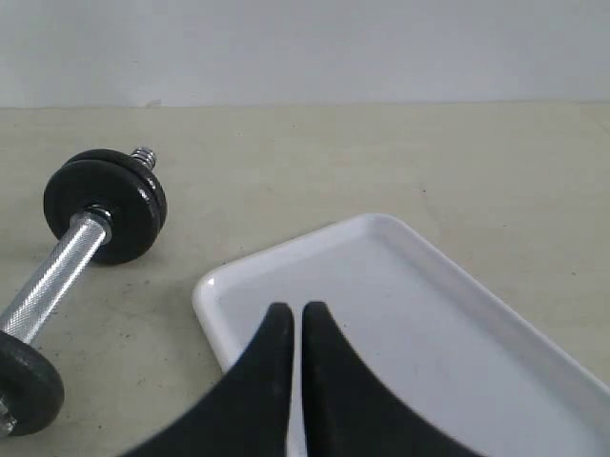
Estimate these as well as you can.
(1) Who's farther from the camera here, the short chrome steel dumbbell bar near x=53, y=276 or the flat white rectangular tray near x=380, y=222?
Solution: The flat white rectangular tray.
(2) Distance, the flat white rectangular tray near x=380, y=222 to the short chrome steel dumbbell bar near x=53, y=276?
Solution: About 25.7 centimetres.
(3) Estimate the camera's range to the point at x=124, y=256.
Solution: About 37.9 centimetres.
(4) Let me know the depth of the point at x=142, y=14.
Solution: About 58.9 centimetres.
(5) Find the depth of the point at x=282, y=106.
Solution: About 65.6 centimetres.
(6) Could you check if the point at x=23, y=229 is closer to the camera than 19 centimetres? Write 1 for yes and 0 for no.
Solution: 0
